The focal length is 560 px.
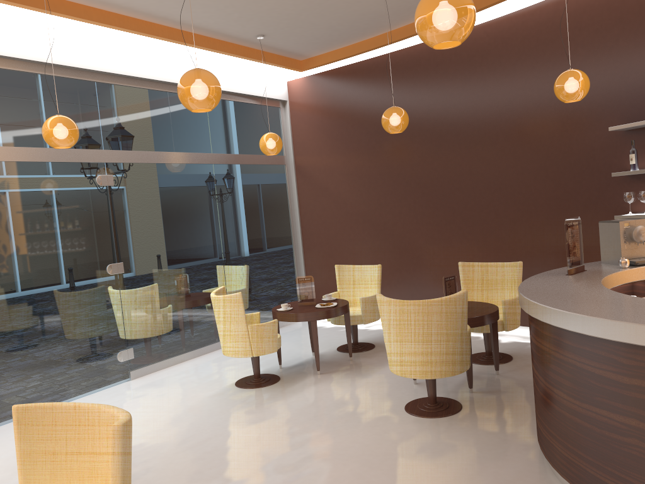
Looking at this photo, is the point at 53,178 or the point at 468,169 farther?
the point at 468,169

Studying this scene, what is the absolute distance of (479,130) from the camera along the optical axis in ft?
22.8

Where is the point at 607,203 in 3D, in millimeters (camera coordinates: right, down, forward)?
(2968, -397, 5817)

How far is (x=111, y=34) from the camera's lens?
20.2ft

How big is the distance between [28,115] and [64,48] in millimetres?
831

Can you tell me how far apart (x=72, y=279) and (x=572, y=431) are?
4.97 metres

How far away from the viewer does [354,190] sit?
8288 millimetres

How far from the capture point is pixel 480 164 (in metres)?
6.97

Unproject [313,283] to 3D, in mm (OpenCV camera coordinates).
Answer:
(-103, 474, 6321)

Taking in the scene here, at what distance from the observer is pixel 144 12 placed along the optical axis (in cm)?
594

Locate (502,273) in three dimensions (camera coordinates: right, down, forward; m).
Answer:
(1.96, 0.35, 6.09)

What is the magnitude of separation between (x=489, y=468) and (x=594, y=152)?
3771 mm

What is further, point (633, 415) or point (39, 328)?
point (39, 328)

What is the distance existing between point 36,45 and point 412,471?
17.4 feet

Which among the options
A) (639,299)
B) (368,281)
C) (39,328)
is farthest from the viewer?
(368,281)

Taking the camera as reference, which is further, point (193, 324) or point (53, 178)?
point (193, 324)

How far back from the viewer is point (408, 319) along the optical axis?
4.33 meters

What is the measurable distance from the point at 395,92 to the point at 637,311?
5.51 metres

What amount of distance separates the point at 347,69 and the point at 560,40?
3.06m

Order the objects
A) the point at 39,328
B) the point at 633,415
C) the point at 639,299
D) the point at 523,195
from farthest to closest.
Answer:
1. the point at 523,195
2. the point at 39,328
3. the point at 639,299
4. the point at 633,415

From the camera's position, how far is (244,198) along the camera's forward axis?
8053mm

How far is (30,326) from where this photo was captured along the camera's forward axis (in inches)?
218

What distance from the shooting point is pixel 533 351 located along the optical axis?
11.7 ft
